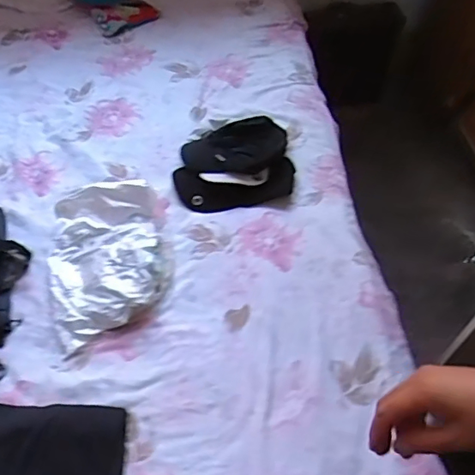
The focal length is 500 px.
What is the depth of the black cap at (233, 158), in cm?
121.8
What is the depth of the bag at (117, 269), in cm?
105.9
